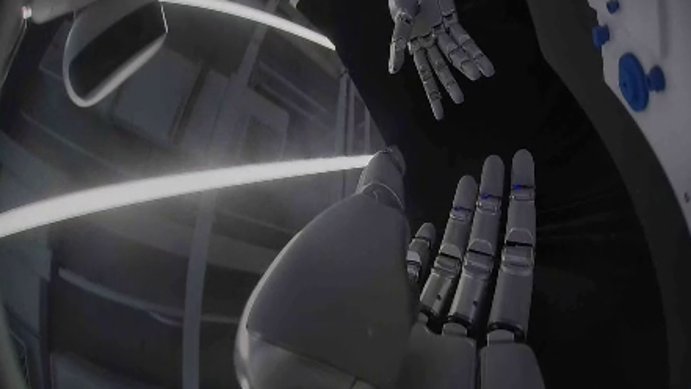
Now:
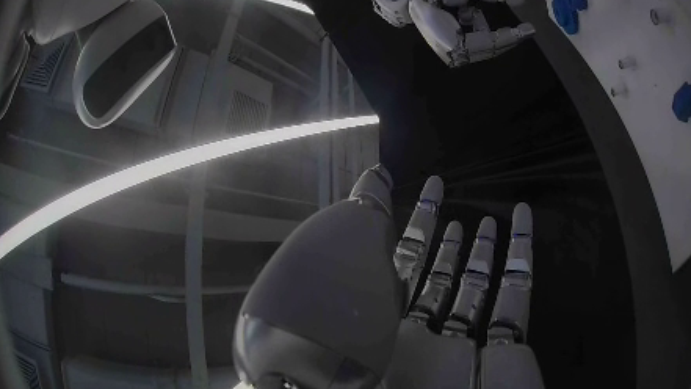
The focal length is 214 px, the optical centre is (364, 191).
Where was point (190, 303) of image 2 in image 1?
[188, 327]
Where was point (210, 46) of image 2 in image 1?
[230, 69]
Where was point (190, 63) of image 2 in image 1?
[209, 83]
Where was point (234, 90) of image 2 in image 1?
[250, 116]
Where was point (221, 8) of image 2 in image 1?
[244, 34]
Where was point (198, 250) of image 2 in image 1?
[200, 273]
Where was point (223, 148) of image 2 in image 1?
[234, 174]
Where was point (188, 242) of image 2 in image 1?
[192, 264]
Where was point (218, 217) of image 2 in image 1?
[224, 243]
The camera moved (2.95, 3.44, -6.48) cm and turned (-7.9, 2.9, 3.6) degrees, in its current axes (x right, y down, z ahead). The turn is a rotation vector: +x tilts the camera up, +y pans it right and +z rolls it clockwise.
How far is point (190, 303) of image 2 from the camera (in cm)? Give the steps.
Match in image 1: (188, 327)
Lens distortion: too large to triangulate
Depth by eye ≈ 136.9 cm
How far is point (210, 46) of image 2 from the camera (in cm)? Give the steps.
Match in image 1: (230, 69)
Lens distortion: too large to triangulate
Depth by eye ≈ 207.8 cm
